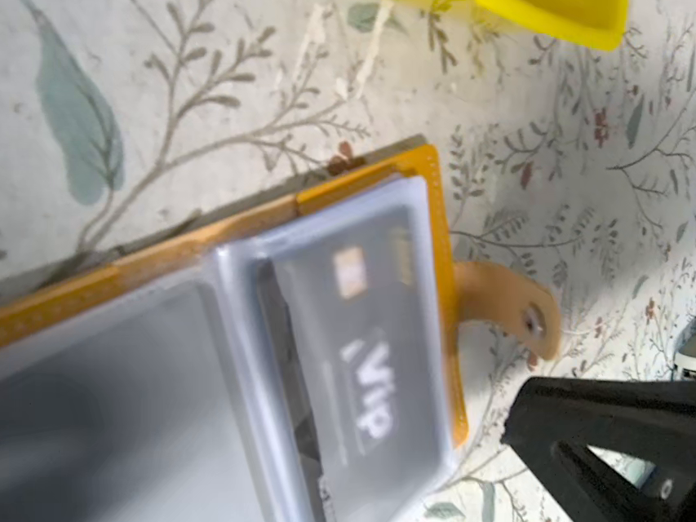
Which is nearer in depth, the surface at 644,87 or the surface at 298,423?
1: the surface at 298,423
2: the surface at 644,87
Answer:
1
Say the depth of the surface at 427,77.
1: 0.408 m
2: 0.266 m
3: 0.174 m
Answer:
3
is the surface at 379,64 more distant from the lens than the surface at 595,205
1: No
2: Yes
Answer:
1
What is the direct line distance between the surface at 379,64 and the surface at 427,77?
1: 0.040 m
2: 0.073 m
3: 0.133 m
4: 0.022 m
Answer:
4
